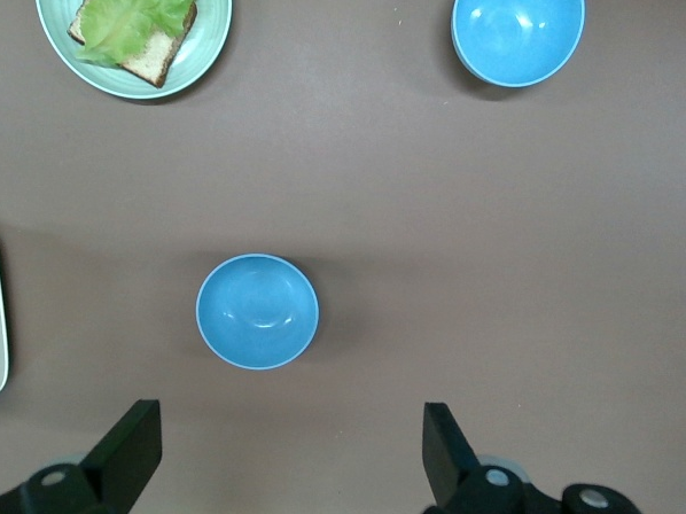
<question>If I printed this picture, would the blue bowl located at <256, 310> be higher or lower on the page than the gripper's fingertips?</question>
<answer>Higher.</answer>
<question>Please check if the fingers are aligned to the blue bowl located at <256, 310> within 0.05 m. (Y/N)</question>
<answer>N.</answer>
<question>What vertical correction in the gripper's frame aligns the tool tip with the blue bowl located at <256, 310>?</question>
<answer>Down by 0.050 m.</answer>
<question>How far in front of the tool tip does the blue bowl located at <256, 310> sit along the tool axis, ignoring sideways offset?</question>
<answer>0.366 m.</answer>
